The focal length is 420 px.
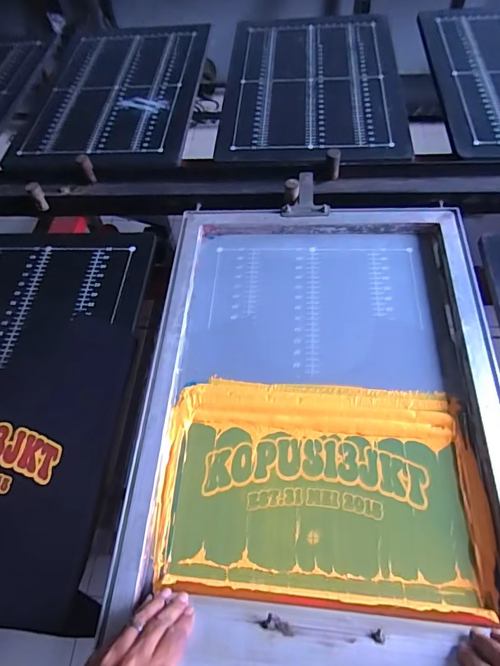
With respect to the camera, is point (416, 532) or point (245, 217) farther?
point (245, 217)

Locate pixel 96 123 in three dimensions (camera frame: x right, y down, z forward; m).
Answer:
(-0.340, -0.465, 0.928)

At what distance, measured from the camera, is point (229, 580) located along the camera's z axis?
18.67 inches

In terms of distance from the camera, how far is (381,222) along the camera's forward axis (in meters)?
0.704

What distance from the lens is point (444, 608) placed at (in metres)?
0.437

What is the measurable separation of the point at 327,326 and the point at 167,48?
0.889 meters

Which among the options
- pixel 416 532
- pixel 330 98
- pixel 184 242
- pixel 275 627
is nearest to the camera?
pixel 275 627

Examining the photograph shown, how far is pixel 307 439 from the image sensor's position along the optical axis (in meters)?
0.549

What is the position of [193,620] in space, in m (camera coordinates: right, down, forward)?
(-0.054, 0.275, 0.398)

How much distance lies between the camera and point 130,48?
106.7 centimetres

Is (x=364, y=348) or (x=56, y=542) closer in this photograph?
(x=56, y=542)

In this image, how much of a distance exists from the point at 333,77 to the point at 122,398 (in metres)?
0.850

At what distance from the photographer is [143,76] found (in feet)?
3.312

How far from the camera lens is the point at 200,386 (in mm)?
599

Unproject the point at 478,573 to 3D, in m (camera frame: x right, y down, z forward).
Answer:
(0.249, 0.263, 0.458)

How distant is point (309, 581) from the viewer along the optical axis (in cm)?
46.7

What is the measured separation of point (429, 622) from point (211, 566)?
23.4 cm

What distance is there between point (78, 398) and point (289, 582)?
36.8 cm

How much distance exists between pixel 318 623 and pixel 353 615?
0.127 feet

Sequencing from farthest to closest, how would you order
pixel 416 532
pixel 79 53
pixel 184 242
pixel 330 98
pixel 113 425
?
pixel 79 53, pixel 330 98, pixel 184 242, pixel 113 425, pixel 416 532

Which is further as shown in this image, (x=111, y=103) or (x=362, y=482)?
(x=111, y=103)

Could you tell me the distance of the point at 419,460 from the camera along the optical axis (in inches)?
20.66

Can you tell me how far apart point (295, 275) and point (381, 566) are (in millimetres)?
423
